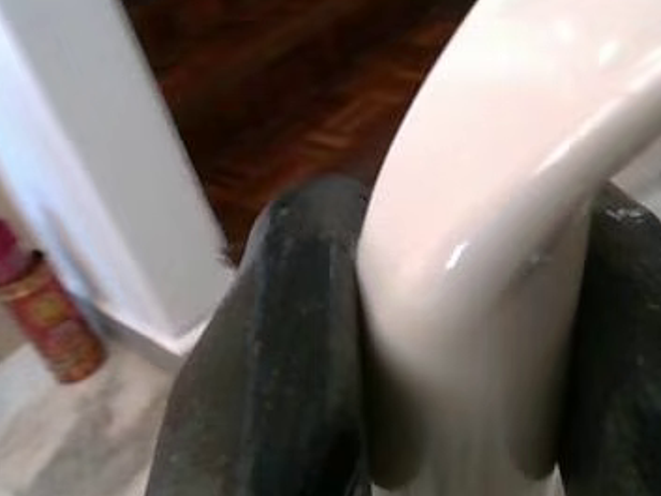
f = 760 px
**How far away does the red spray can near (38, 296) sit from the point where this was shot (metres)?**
Seen from the camera, the red spray can near (38, 296) lies at a depth of 1.25 m.

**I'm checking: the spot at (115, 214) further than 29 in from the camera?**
Yes

